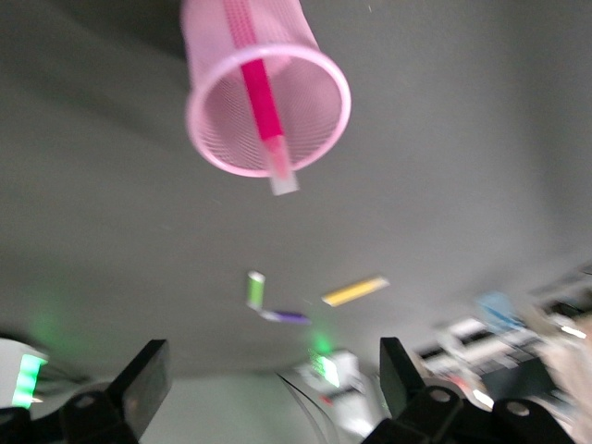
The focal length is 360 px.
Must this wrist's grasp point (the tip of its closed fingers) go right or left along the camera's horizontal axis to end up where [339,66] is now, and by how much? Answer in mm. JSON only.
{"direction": "right", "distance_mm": 42}

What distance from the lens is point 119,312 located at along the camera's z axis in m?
0.558

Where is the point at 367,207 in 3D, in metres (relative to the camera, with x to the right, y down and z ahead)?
(0.091, -0.024, 0.477)

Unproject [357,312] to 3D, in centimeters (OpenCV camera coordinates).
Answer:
(14.5, 21.4, 88.9)

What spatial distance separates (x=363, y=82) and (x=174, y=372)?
0.895 metres

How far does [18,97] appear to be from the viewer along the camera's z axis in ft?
0.790

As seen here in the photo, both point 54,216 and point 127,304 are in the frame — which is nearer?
point 54,216

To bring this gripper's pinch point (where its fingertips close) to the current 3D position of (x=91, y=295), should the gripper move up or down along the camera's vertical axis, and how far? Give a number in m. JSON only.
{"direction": "down", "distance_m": 0.034}

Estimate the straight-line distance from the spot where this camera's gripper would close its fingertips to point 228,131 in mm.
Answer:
140

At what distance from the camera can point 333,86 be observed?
7.47 inches

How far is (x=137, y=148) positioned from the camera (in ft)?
0.990

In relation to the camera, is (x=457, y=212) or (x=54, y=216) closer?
(x=54, y=216)

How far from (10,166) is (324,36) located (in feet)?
0.873

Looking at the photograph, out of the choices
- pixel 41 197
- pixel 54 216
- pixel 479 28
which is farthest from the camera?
pixel 54 216

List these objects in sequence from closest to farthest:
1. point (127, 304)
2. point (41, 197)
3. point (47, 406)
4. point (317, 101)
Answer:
point (317, 101), point (41, 197), point (127, 304), point (47, 406)

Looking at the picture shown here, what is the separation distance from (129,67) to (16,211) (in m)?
0.193

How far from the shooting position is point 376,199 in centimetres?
46.6

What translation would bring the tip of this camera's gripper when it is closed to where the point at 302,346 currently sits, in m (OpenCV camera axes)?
(0.022, 0.291, 0.885)

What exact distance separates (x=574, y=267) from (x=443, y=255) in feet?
2.199

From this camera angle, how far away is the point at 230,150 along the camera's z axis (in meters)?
0.220

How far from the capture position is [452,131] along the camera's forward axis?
38.6 cm

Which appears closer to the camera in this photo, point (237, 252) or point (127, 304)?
point (237, 252)

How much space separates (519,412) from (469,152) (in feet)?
1.273

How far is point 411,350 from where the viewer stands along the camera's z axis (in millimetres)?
1611

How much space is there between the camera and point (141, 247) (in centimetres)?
42.7

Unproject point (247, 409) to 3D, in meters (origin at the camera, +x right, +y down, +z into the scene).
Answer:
(-0.162, 0.576, 1.120)

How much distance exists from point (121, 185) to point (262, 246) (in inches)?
8.27
